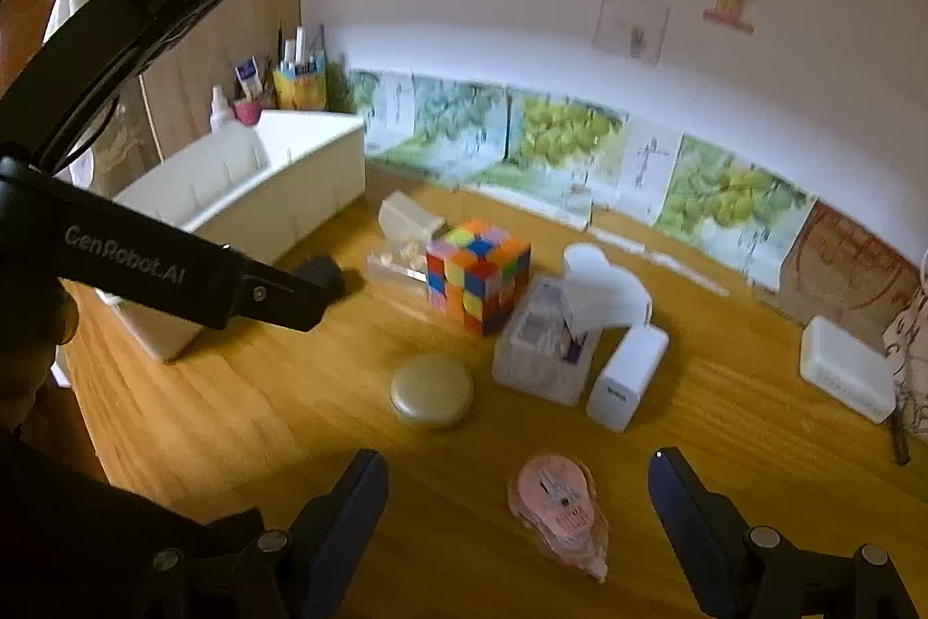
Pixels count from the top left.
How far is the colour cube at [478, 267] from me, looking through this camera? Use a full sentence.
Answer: The colour cube at [478, 267] sits 267 millimeters from the camera.
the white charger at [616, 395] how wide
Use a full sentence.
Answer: Measured across, the white charger at [616, 395] comes to 27 millimeters.
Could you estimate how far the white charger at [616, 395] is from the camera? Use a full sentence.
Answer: Measured from the camera, the white charger at [616, 395] is 234 millimeters away.
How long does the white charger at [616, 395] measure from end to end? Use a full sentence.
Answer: The longest side of the white charger at [616, 395] is approximately 70 millimeters.
